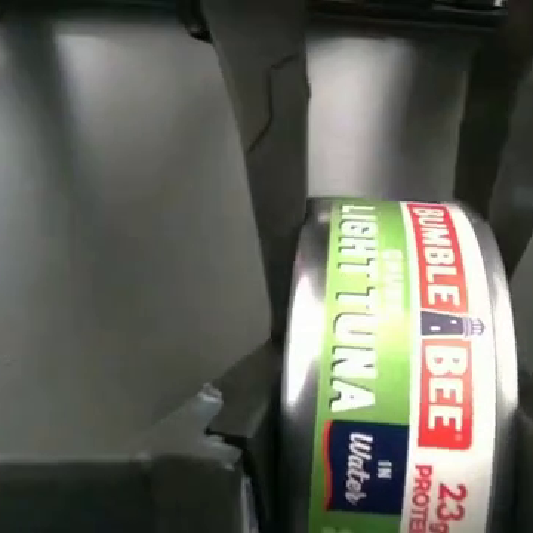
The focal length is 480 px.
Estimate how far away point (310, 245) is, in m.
0.088
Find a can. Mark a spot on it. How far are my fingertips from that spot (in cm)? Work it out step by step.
Where the fingertips would meet: at (361, 347), depth: about 10.9 cm
Can: at (401, 372), depth: about 7.2 cm
Ahead = object depth - fingertip depth = 7.2 - 10.9 = -3.7 cm
Right of the fingertips: about 0.3 cm
Down from the fingertips: about -0.2 cm
Straight-line distance = sqrt(ahead^2 + right^2 + down^2) = sqrt((-3.7)^2 + 0.3^2 + (-0.2)^2) = 3.7 cm
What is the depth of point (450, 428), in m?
0.070
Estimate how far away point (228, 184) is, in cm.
26.3
